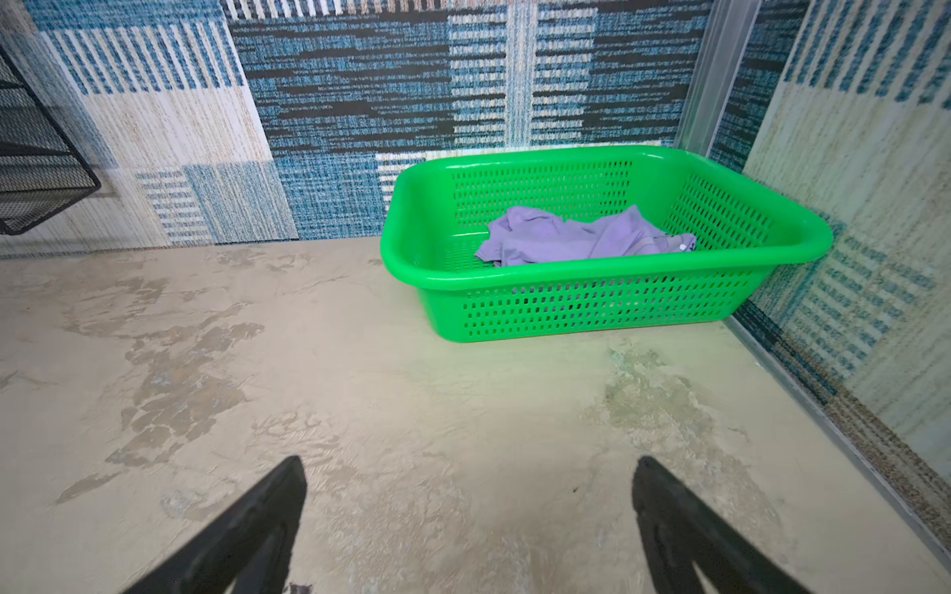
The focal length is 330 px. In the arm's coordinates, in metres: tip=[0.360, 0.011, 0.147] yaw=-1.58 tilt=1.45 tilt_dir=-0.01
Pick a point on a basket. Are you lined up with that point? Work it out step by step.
Basket: at (754, 231)
Spot straight below the gripper: below the picture
Offset right in the picture ≈ 0.280 m
Offset up in the picture ≈ 0.247 m
Picture right, in the arm's axes = (cos(yaw), sin(yaw)) = (cos(-1.58), sin(-1.58)) = (-0.009, -1.000)
Picture up, in the arm's axes = (-sin(yaw), cos(yaw)) = (1.000, -0.009)
Move = offset right · picture right + offset up · picture up = 0.280 · (-0.009, -1.000) + 0.247 · (1.000, -0.009) = (0.244, -0.282) m
Goal = tip + move = (0.360, 0.011) + (0.244, -0.282) = (0.604, -0.271) m
Distance to move = √(0.244² + (-0.282)²) = 0.373 m
Lined up (within 0.02 m)? 0.373 ≥ 0.02, so no
